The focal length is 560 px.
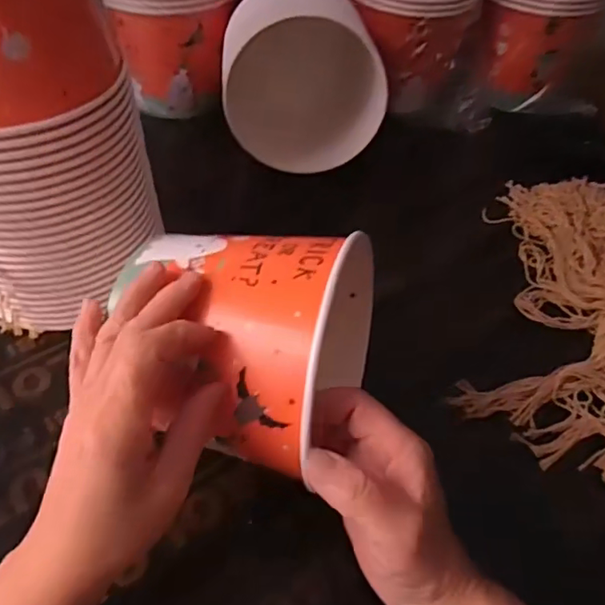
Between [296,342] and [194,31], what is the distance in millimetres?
473

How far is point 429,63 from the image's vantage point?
65.3 cm

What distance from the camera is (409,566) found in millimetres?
263

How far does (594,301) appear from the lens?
489 millimetres

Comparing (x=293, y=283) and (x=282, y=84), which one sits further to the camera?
(x=282, y=84)

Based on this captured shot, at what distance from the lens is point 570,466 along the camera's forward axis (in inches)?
15.80

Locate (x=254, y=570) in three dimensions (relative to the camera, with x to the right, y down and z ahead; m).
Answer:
(-0.030, 0.170, 0.358)

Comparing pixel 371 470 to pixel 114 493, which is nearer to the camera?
pixel 114 493

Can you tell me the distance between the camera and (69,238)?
0.449 m

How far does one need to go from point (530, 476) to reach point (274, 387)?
0.719 ft

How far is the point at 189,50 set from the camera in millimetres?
629

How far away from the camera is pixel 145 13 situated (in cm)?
59.3

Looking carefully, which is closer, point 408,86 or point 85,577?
point 85,577

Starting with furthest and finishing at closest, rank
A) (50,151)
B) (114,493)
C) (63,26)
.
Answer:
(50,151)
(63,26)
(114,493)

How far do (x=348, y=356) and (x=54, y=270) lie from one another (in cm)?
24.2

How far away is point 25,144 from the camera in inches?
14.81

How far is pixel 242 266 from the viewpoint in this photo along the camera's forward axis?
0.322 metres

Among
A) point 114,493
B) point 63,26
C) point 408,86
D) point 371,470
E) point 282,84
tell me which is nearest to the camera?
point 114,493

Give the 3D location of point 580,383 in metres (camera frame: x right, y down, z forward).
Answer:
(0.220, 0.064, 0.435)

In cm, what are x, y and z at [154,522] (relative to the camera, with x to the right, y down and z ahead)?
(-7.0, 10.4, 26.8)

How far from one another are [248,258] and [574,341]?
311 millimetres

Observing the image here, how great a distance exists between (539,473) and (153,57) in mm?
578

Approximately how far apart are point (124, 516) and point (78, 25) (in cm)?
28.2
